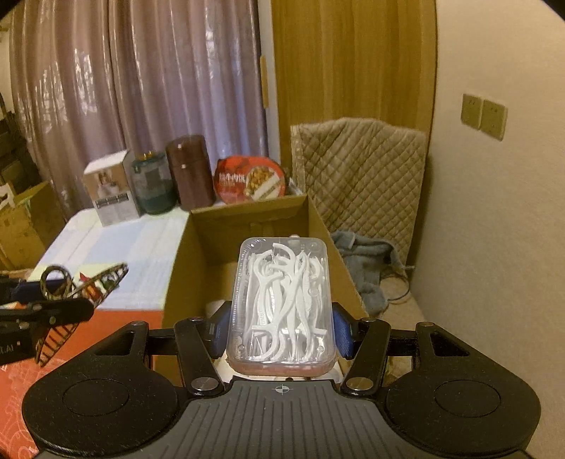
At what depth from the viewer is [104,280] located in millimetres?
459

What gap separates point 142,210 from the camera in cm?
70.4

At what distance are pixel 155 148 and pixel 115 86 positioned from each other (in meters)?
0.494

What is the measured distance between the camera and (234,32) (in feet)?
3.587

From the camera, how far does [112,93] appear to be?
1.137m

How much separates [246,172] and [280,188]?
0.331ft

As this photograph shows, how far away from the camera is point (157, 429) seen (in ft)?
0.129

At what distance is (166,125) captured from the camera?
137.1 cm

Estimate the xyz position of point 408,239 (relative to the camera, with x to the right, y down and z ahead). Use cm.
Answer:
(43.2, -1.9, 83.2)

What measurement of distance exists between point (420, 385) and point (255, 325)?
0.271 ft

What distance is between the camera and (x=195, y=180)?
0.652 metres

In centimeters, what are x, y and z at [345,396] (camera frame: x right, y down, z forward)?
(1.5, 3.6, 5.5)

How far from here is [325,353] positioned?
11.1cm

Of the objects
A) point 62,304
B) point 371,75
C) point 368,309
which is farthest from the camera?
point 368,309

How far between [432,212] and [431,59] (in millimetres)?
518

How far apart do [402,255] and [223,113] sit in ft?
3.877

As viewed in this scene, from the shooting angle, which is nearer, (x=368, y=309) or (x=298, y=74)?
(x=298, y=74)

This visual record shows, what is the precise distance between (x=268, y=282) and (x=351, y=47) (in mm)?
720

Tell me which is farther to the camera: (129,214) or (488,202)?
(129,214)

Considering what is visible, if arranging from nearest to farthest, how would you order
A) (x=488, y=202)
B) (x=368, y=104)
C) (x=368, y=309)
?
(x=488, y=202), (x=368, y=104), (x=368, y=309)

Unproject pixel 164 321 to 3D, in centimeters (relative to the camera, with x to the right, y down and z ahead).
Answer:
(-12.8, 8.4, 26.1)

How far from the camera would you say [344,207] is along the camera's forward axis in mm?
766

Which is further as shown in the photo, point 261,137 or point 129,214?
point 261,137
